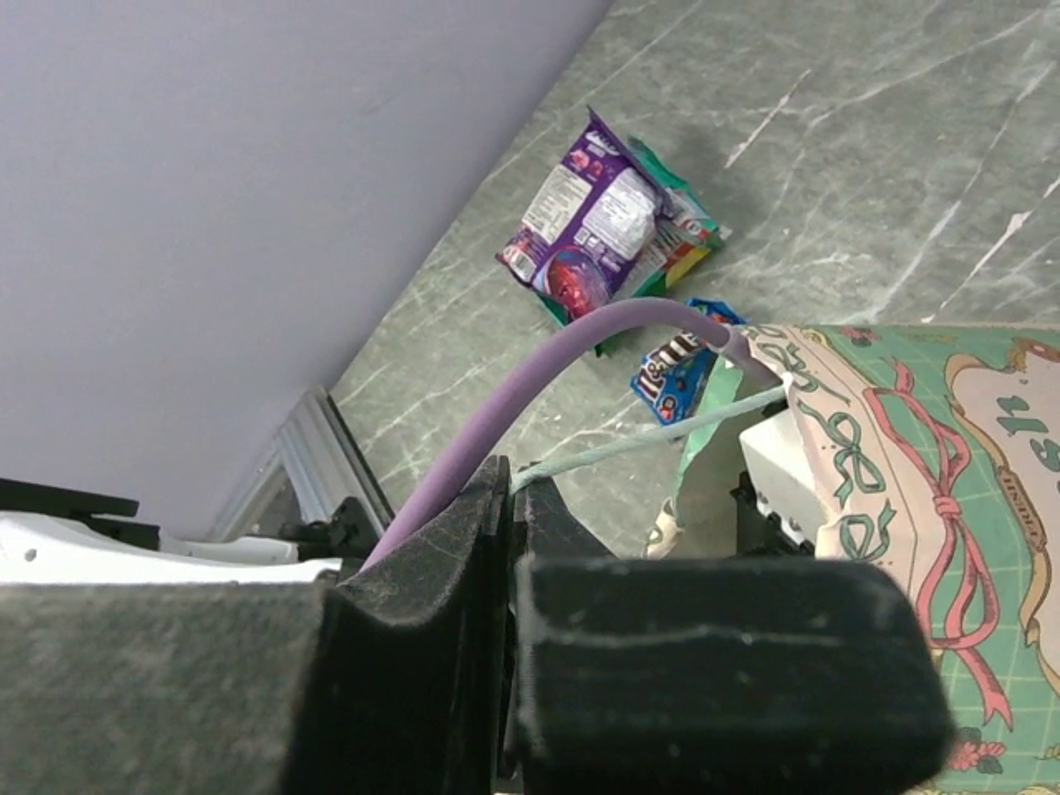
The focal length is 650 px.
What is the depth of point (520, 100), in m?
0.78
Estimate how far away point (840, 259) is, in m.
0.49
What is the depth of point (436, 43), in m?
0.69
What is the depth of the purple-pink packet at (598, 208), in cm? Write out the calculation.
True span ≈ 13.4 cm
Edges: (544, 294), (633, 154)
Apparent span = √((633 − 544)² + (294 − 154)²) = 166 px
Depth = focal length × true span / apparent span = 650 × 13.4 / 166 = 52.5 cm
